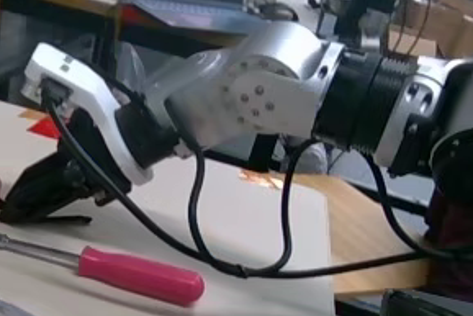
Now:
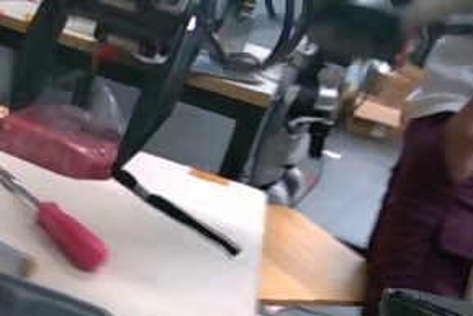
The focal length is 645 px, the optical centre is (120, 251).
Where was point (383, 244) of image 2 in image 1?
[449, 228]
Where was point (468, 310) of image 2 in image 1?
on the gripper
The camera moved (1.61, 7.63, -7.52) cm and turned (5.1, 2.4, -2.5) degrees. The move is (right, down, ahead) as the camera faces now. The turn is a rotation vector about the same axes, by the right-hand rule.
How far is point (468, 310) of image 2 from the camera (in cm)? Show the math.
In image 1: it moves with the camera, so can't triangulate
Estimated depth ≈ 8.5 cm
